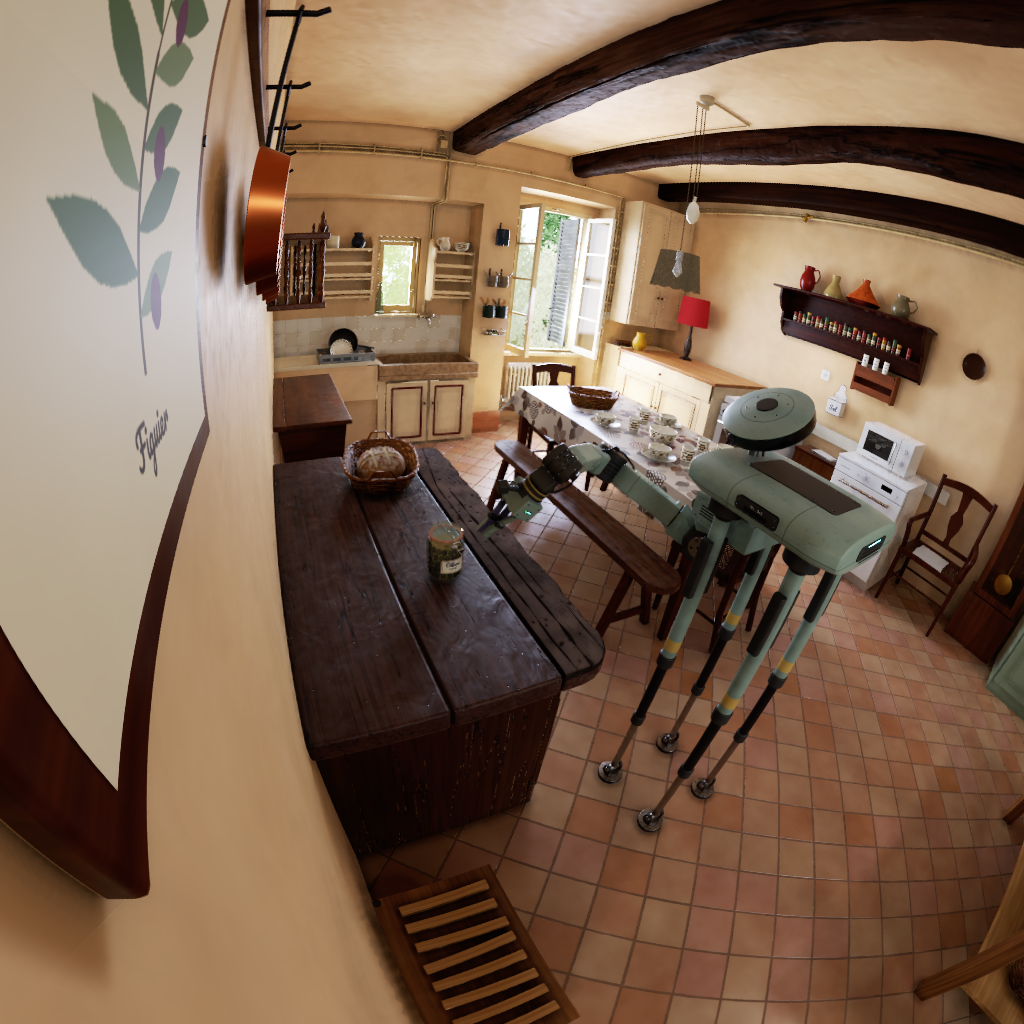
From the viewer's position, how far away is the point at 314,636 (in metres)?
1.028

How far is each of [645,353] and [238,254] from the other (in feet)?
14.686

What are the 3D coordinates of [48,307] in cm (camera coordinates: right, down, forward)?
(-9.8, -4.3, 6.0)

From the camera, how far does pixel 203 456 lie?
12.87 inches

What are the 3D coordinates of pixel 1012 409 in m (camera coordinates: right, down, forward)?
(3.478, -0.712, 1.967)

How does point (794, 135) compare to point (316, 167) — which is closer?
point (794, 135)

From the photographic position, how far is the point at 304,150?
273.6 cm

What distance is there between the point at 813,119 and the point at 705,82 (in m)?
0.643

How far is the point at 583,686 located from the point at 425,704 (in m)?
1.278

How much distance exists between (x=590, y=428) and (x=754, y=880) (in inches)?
93.46

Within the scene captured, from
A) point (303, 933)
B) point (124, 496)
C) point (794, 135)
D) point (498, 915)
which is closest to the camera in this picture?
point (124, 496)

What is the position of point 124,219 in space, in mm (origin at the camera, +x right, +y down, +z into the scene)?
(-123, -93, 96)

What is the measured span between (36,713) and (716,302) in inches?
208.07

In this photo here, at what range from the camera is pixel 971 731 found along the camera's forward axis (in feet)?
5.352

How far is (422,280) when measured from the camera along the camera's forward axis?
13.224 feet

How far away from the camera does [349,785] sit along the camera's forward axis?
3.311 ft

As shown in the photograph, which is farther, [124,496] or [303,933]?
[303,933]

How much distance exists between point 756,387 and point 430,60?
3668mm

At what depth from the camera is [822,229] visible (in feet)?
9.977

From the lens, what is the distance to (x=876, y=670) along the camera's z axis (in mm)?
2130

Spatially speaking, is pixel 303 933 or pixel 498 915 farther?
pixel 498 915

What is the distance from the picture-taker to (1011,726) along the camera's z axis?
158.8 cm

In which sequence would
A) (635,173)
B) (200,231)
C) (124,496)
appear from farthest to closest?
(635,173) → (200,231) → (124,496)
